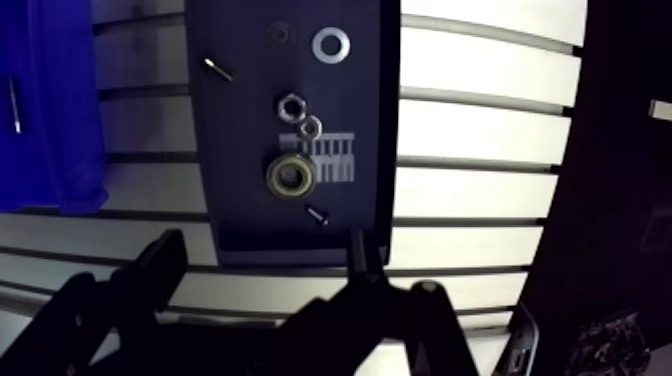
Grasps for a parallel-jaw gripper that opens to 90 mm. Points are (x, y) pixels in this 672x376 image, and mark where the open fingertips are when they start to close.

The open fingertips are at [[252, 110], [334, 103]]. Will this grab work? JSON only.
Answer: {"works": true}

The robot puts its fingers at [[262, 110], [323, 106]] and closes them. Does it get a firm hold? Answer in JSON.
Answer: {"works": true}

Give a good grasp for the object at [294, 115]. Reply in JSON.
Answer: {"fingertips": [[263, 96], [321, 115]]}

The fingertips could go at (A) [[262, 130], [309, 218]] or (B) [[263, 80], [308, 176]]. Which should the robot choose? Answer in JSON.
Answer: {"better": "A", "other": "finger_hits_object"}

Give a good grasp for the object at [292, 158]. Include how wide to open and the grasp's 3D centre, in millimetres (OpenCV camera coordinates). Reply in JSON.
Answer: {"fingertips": [[254, 165], [331, 179]], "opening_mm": 54, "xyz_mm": [-27, -18, 263]}

